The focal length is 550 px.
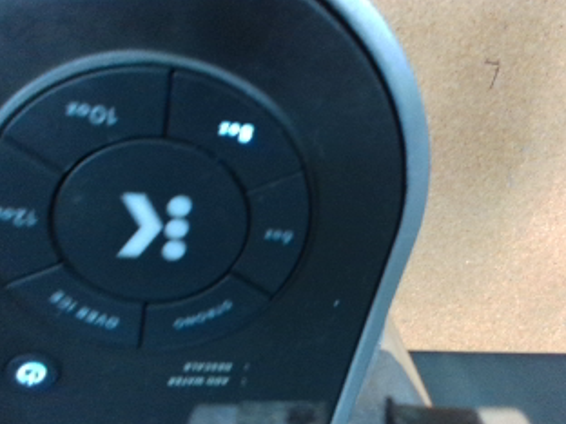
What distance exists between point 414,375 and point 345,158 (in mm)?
187

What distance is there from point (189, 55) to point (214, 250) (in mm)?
42

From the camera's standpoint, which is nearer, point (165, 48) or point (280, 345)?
point (165, 48)

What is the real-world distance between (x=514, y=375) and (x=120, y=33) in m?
0.62

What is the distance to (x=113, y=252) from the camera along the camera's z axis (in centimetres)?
11.6

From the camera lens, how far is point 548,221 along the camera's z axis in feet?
1.76

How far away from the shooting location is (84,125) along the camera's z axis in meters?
0.10

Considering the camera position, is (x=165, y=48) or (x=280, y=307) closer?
(x=165, y=48)

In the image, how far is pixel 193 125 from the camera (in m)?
0.10

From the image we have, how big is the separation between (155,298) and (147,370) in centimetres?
2.3

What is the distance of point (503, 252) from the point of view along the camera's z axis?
547 mm

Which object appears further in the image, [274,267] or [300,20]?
[274,267]

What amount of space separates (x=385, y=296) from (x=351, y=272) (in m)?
0.01

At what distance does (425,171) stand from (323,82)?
0.105 ft

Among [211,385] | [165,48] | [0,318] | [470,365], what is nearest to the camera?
[165,48]

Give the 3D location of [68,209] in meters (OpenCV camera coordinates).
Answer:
(-0.042, -0.001, 0.109)

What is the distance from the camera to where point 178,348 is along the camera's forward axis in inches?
5.23

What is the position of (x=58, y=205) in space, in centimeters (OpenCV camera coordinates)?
(-4.3, -0.1, 10.9)

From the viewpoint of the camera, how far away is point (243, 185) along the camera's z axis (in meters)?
0.11

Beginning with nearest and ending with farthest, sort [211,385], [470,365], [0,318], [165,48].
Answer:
1. [165,48]
2. [0,318]
3. [211,385]
4. [470,365]

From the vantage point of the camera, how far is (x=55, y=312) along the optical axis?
0.12 m

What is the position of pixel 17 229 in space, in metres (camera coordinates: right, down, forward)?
(-0.052, 0.003, 0.110)

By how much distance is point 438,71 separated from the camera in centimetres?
44.0
